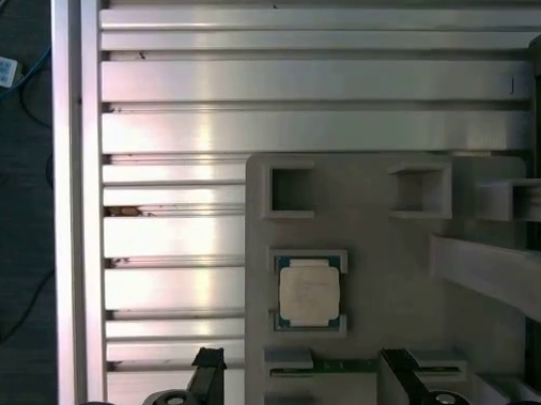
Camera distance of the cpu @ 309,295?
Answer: It's roughly 30.6 cm from the lens.
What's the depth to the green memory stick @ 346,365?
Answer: It's roughly 31.2 cm from the lens.
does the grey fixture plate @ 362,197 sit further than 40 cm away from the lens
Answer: nope
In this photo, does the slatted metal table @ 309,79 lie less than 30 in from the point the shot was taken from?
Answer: yep
